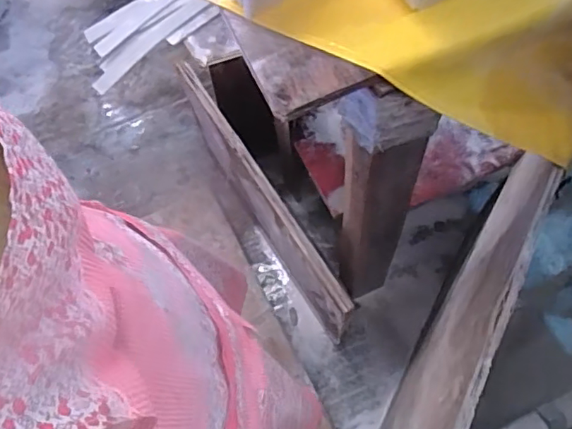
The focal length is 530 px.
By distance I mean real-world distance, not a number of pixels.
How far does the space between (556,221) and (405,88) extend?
0.901 metres

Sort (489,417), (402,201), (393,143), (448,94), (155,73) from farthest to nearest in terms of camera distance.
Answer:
(155,73) → (489,417) → (402,201) → (393,143) → (448,94)

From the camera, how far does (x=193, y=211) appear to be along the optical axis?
1.319 meters

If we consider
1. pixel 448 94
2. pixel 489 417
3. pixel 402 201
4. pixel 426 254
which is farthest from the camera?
pixel 426 254

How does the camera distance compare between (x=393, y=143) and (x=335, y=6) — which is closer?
(x=335, y=6)

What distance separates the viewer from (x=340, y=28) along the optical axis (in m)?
0.532

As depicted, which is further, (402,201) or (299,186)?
(299,186)

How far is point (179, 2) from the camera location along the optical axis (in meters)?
1.246

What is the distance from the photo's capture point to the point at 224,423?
15.81 inches

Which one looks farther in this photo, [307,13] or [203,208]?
[203,208]

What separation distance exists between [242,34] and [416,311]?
32.61 inches

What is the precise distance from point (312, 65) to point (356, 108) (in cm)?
9.7

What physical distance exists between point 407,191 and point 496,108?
22.8 centimetres

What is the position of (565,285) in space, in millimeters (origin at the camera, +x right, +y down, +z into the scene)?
(625, 159, 1188)

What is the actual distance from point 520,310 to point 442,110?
779mm

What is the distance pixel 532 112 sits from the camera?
0.612 m

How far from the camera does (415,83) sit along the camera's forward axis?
20.41 inches

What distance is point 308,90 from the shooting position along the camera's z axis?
496mm

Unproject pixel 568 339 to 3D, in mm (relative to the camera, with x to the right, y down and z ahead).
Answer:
(607, 268, 1140)

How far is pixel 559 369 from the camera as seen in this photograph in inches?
43.87

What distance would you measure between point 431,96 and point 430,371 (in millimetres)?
474

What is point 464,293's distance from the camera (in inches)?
34.72

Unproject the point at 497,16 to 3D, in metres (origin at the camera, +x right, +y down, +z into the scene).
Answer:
(0.208, -0.195, 0.523)
